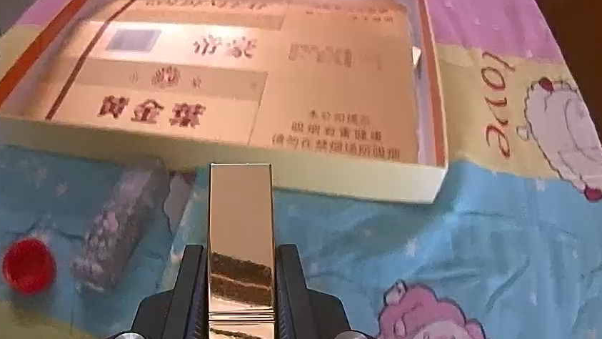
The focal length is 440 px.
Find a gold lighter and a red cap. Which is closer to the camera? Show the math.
Gold lighter: pixel (242, 242), depth ≈ 11.5 cm
Red cap: pixel (28, 262), depth ≈ 21.9 cm
Compare the depths: 11.5 < 21.9
Answer: gold lighter
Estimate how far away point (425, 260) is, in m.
0.207
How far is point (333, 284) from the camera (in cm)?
20.4
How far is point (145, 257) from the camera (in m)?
0.224
